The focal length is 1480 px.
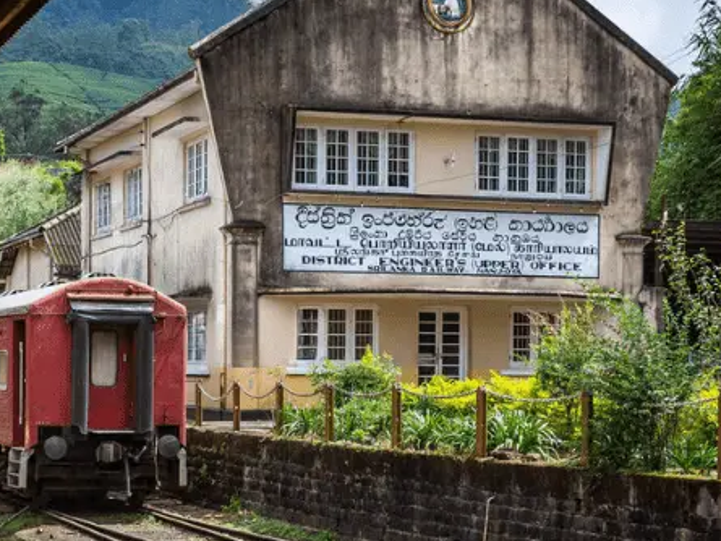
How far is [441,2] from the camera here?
27707 mm

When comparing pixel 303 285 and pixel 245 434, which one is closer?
pixel 245 434

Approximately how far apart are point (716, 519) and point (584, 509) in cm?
178

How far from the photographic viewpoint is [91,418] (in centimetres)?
1995

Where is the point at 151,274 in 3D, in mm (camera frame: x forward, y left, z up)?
(31034, 4406, -80)

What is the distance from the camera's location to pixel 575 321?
16668mm

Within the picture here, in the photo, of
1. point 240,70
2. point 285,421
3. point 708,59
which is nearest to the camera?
point 285,421

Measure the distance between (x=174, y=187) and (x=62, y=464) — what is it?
10398 mm

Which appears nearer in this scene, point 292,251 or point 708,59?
point 292,251

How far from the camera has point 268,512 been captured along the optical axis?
20.3 meters

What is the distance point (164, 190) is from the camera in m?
30.1

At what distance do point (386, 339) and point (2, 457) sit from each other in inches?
323

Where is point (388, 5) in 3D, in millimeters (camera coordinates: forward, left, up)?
(27314, -490, 4822)

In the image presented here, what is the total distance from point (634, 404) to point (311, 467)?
6336 millimetres

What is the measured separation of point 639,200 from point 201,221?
8.34 metres

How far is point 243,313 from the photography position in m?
25.9

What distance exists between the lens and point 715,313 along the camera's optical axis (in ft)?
46.8

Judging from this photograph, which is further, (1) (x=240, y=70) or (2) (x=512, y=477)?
(1) (x=240, y=70)

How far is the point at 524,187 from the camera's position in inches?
1107

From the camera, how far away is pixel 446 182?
2727 cm

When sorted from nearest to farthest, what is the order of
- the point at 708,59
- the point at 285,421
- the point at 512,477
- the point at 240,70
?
the point at 512,477, the point at 285,421, the point at 240,70, the point at 708,59

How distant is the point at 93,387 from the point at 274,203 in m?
7.08

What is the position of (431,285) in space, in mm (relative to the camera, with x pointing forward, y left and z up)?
(27153, -1293, -284)
